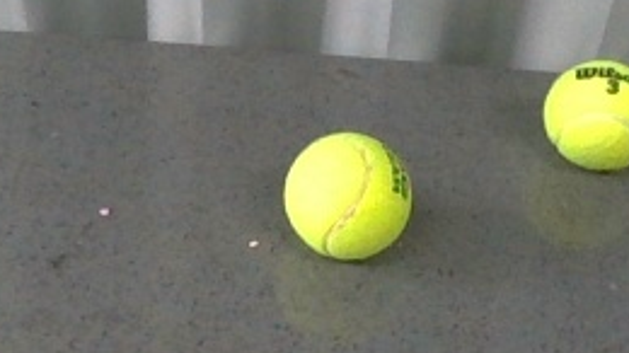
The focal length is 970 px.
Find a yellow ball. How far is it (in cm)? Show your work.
Position in the image: (603, 112)
Opposite edges: (603, 59), (603, 170)
Span in pixels = 170 - 59 = 111 px
Real span ≈ 6.9 cm
Depth = focal length × real span / span in pixels = 970 × 6.9 / 111 = 60.3 cm
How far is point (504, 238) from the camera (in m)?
0.543
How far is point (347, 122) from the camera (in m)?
0.644
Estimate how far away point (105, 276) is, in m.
0.498
